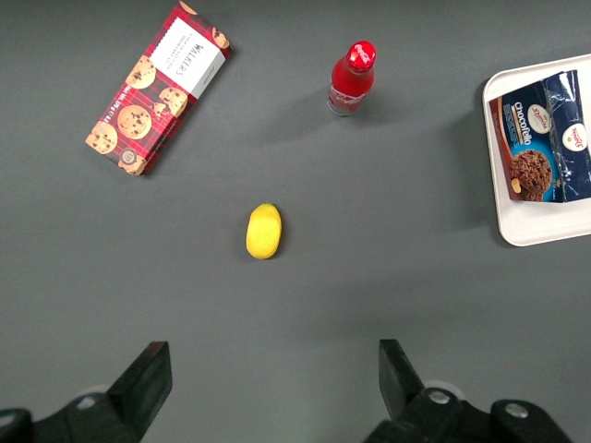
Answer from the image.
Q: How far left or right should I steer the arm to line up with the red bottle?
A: 73 mm to the right.
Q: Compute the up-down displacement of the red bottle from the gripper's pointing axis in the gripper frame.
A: 173 mm up.
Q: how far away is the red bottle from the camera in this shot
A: Approx. 384 mm.
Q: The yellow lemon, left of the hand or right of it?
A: Left.
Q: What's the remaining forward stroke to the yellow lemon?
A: Approx. 353 mm.
